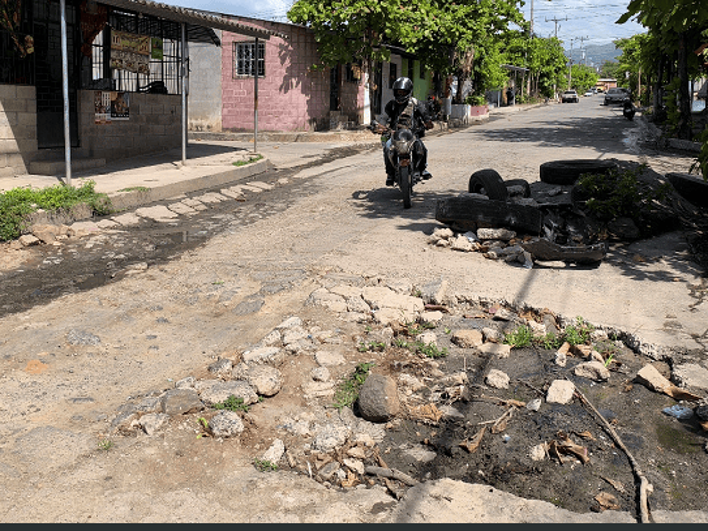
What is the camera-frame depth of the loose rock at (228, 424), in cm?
383.3
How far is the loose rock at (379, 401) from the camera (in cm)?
405.1
